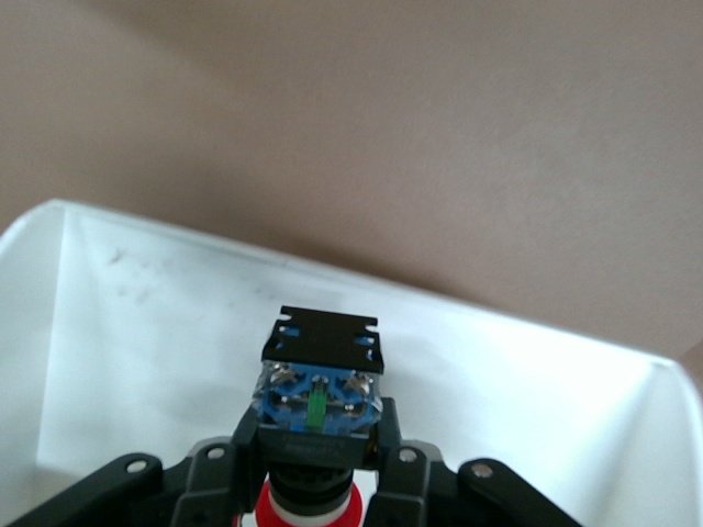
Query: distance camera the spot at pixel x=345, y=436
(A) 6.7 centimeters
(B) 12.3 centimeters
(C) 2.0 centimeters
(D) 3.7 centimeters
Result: B
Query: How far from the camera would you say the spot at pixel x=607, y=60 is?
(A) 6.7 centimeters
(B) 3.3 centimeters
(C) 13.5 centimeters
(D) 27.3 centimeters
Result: D
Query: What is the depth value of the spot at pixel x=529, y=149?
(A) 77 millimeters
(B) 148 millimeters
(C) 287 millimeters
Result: C
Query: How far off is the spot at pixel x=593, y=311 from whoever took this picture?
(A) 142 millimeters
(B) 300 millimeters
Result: B
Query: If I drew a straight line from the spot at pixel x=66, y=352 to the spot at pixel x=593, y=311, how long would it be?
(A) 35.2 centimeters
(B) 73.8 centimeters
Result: A
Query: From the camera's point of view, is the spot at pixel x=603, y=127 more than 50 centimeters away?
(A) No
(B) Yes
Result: A
